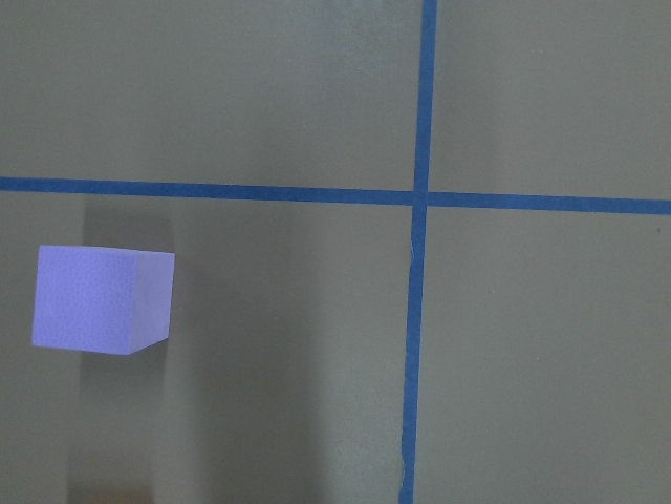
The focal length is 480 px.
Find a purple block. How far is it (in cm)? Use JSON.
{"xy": [101, 298], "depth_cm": 28.7}
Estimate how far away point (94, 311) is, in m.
0.287
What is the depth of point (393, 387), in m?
0.342
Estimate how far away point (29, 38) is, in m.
0.348
